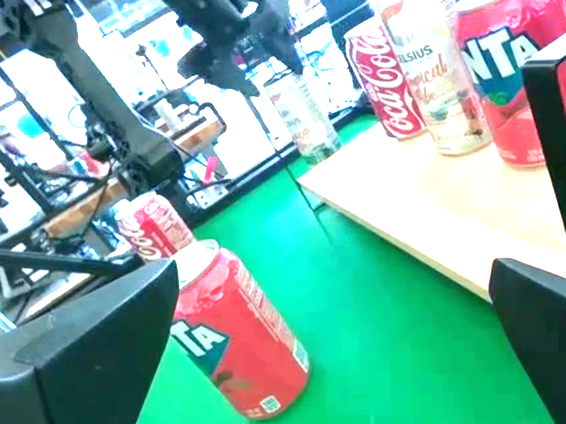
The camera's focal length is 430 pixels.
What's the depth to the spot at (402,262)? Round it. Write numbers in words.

thirty-six centimetres

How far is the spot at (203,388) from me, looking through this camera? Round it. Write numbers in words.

thirty-seven centimetres

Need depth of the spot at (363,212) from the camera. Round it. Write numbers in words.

thirty-eight centimetres

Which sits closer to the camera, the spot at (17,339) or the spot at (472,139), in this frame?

the spot at (17,339)

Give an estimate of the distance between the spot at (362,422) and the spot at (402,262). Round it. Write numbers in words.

fourteen centimetres

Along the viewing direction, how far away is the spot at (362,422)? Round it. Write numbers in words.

twenty-six centimetres

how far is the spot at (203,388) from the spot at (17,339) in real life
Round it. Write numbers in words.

thirty-three centimetres

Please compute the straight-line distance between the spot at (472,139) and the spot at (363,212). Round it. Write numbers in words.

eleven centimetres

